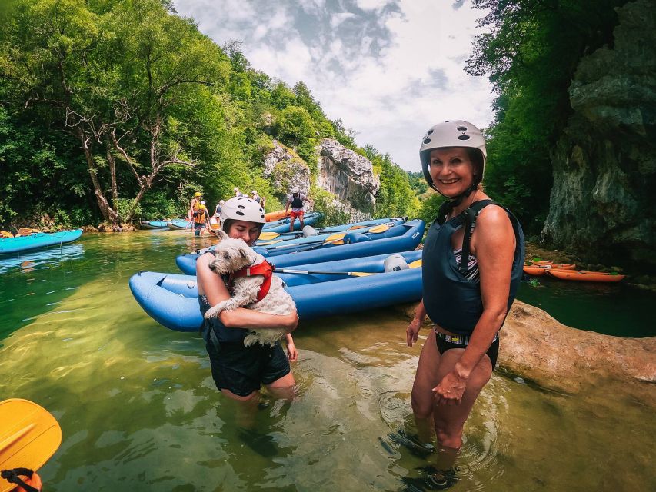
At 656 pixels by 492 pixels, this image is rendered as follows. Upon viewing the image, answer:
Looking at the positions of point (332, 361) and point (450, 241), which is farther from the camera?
point (332, 361)

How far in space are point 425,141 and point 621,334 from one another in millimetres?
4954

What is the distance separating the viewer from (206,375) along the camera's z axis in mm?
2977

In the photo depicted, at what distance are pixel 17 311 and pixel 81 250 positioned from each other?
19.5 ft

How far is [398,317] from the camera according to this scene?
4297mm

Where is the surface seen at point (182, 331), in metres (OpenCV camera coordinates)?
(-1.60, 0.94, 3.70)

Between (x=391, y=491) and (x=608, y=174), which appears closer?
(x=391, y=491)

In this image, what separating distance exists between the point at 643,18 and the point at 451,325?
732cm

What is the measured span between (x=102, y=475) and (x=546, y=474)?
2437 millimetres

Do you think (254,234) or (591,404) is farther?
(591,404)

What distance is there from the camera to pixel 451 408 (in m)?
1.62

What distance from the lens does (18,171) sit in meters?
14.3

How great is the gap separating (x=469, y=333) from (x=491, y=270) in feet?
1.16

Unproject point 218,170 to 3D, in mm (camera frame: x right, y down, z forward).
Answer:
(-6847, -4716, 20891)

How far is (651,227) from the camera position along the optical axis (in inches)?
259

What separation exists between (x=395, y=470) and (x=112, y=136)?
59.0 ft

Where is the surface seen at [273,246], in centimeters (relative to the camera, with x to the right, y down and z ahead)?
(-117, 1, 721)

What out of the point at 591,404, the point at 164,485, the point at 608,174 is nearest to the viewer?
the point at 164,485

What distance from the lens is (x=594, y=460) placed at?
187 cm

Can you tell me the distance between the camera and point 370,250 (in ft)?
20.6

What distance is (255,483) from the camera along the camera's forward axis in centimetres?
182

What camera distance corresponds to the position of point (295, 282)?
4.43m

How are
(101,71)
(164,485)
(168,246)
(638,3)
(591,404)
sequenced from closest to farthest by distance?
1. (164,485)
2. (591,404)
3. (638,3)
4. (168,246)
5. (101,71)
